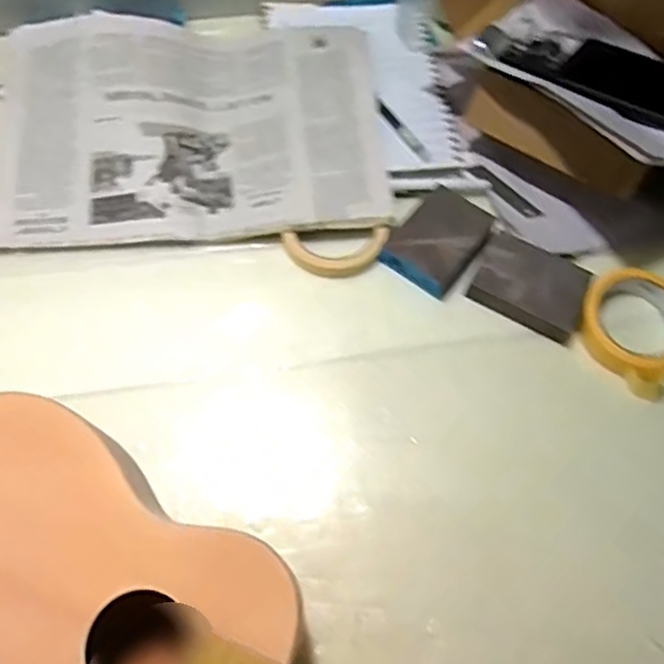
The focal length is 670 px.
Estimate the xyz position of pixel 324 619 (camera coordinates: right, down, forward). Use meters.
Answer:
(-0.005, 0.213, 0.496)

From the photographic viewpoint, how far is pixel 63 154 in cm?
66.0

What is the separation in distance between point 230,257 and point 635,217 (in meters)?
0.407

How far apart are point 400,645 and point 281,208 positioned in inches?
15.53

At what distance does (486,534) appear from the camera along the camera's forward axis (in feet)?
1.746

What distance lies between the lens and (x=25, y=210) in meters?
0.642

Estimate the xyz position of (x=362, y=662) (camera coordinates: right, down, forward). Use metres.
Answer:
(0.022, 0.240, 0.486)

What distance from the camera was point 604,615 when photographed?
1.650ft

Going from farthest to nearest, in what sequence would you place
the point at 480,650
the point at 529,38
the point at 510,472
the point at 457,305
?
the point at 529,38, the point at 457,305, the point at 510,472, the point at 480,650

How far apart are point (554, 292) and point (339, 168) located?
0.772 ft

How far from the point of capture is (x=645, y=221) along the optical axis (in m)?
0.671

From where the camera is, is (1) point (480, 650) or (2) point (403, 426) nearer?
(1) point (480, 650)

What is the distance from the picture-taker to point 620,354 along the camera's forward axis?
0.588 metres

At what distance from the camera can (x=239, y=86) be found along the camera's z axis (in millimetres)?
733

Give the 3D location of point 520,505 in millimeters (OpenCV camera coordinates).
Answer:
(153, 141, 541)

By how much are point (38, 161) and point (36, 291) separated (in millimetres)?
144

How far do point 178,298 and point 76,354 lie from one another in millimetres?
104

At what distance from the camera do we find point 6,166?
0.667 meters

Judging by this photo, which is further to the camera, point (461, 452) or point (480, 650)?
point (461, 452)

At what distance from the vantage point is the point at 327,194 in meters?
0.646

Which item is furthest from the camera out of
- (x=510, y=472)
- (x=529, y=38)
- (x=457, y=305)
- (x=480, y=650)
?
(x=529, y=38)

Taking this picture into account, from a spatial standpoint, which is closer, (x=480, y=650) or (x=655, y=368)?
(x=480, y=650)

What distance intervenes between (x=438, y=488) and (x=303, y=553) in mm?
121
